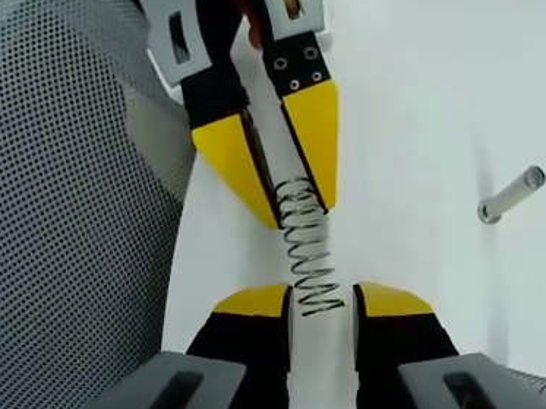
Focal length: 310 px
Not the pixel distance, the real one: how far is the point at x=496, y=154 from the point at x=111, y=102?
10.5 inches
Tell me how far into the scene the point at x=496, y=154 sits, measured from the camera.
6.7 inches
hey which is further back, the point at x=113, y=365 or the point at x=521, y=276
The point at x=113, y=365
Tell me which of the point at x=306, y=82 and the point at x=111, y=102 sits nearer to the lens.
The point at x=306, y=82
